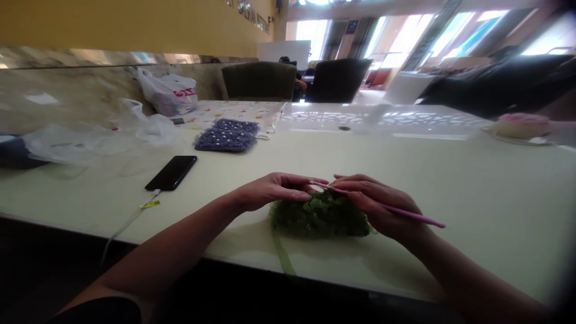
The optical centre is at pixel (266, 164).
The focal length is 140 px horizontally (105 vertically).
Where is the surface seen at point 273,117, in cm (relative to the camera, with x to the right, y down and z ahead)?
(4.0, -35.9, 80.4)

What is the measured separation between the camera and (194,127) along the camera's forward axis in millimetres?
700

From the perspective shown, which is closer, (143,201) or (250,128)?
(143,201)

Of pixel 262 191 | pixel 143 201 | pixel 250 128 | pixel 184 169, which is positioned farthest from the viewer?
pixel 250 128

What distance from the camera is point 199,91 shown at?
1.225 metres

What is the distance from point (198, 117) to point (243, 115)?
271mm

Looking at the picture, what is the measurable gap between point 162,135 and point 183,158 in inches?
5.14

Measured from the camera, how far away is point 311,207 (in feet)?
0.665

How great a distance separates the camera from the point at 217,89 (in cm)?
147.7

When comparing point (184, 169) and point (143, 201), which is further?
point (184, 169)

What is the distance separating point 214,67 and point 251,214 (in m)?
1.808

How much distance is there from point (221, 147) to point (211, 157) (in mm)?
55

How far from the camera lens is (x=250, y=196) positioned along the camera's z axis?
0.672 ft

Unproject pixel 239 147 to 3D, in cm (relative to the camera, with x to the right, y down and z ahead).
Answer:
(-9.4, -7.8, 48.9)

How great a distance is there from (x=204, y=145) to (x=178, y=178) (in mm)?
189

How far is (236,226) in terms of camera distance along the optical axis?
280 mm

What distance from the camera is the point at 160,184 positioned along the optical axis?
0.369 metres

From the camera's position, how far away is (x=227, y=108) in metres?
0.972

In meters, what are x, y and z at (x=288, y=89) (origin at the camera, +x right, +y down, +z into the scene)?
(0.214, -0.946, 1.328)

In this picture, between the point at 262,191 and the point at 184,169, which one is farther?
the point at 184,169

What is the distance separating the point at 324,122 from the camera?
16.883ft

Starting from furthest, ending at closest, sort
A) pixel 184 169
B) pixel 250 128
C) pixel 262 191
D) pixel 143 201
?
1. pixel 250 128
2. pixel 184 169
3. pixel 143 201
4. pixel 262 191

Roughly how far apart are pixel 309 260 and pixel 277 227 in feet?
0.277
